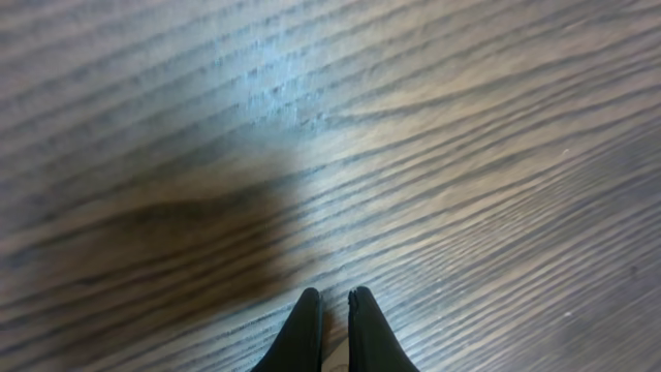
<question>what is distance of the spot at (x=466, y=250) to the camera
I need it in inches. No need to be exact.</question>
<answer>Roughly 5 inches.</answer>
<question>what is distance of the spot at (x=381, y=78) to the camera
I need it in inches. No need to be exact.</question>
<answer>Roughly 5 inches.</answer>
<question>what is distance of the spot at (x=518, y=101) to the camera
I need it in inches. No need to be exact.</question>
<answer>Roughly 5 inches.</answer>
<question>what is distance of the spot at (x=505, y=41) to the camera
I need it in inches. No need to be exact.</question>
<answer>Roughly 5 inches.</answer>
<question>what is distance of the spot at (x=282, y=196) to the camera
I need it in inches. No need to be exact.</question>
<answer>Roughly 4 inches.</answer>
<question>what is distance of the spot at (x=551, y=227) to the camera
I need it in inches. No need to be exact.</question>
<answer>Roughly 6 inches.</answer>
